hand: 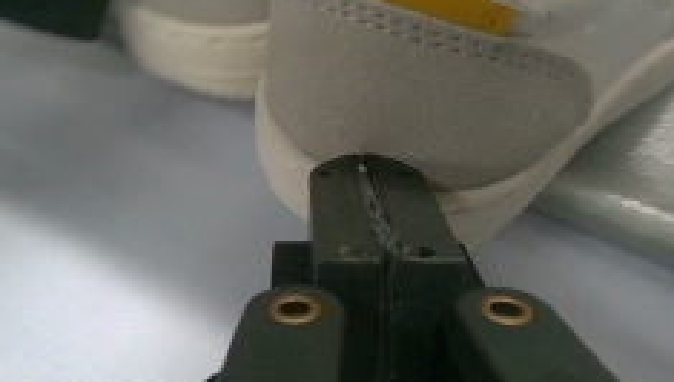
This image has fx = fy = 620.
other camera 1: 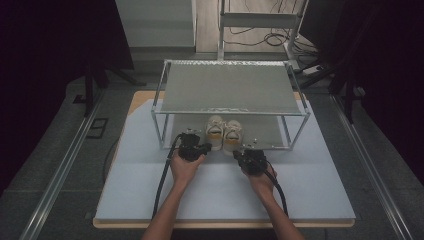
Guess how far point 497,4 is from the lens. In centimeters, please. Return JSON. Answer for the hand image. {"result_cm": 8.1}
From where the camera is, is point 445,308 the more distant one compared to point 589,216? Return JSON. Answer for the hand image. {"result": false}
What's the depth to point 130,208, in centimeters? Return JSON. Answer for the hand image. {"result_cm": 15.7}
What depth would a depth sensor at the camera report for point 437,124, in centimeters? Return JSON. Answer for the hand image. {"result_cm": 9.1}
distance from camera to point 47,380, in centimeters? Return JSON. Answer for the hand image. {"result_cm": 13.2}
